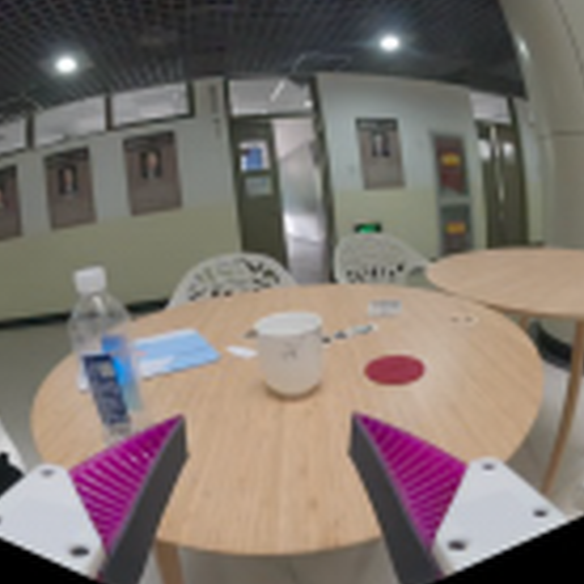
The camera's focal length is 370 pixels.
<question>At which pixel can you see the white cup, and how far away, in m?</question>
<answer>(294, 353), 0.5 metres</answer>
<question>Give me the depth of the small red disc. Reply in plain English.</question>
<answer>Somewhere near 0.5 metres.</answer>
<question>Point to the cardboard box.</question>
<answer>I can't see the cardboard box here.</answer>
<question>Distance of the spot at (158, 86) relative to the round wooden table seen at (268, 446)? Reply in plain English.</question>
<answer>roughly 4.3 metres</answer>
